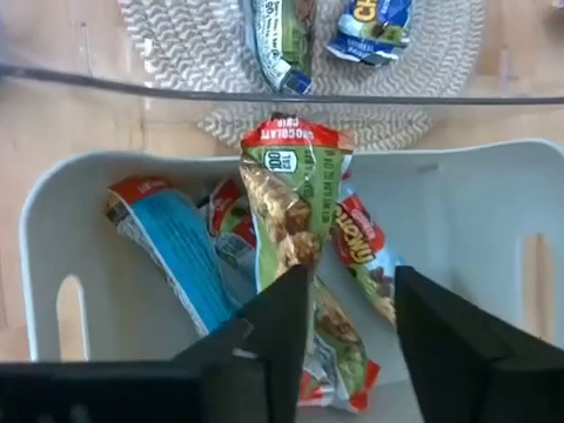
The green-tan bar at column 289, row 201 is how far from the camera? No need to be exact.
approximately 125 millimetres
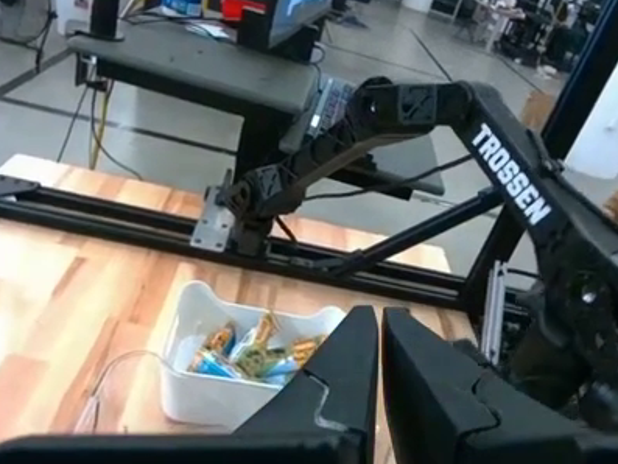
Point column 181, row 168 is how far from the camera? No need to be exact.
approximately 2696 millimetres
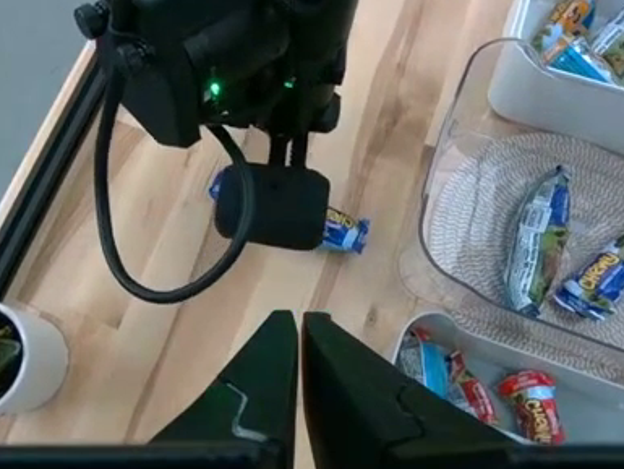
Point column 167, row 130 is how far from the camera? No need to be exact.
approximately 227 millimetres
